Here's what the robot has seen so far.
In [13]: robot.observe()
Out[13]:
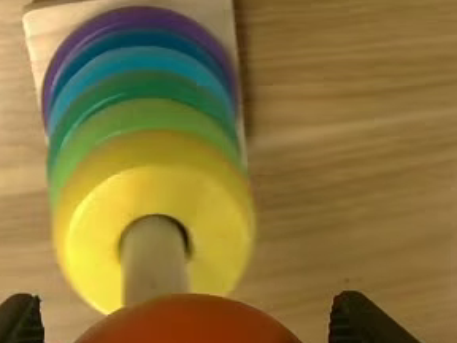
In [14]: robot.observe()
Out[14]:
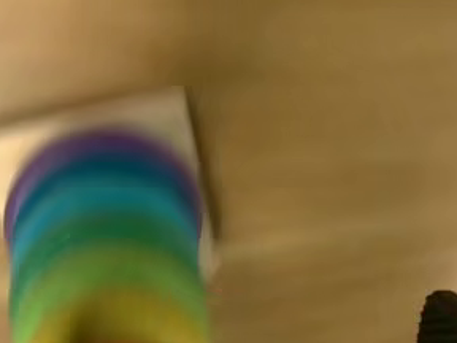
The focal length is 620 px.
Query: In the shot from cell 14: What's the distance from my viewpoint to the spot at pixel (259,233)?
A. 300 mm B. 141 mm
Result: A.
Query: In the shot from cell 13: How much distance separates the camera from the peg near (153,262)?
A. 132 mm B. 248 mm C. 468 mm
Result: A.
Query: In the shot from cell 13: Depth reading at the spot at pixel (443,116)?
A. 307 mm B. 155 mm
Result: A.
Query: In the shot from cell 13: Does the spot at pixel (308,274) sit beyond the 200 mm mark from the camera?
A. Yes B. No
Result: A.
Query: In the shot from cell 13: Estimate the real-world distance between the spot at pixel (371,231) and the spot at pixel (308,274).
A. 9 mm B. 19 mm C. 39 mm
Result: C.
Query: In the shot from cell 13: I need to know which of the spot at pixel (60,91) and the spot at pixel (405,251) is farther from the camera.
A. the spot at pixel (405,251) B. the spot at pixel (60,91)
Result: A.
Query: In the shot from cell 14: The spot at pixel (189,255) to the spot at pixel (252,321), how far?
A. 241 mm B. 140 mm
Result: B.
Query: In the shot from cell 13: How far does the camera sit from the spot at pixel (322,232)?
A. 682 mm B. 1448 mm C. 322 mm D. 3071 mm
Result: C.
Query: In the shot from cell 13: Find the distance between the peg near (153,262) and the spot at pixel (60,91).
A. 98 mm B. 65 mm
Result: A.
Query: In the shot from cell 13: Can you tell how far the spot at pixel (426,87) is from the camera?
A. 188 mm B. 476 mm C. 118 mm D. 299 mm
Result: D.
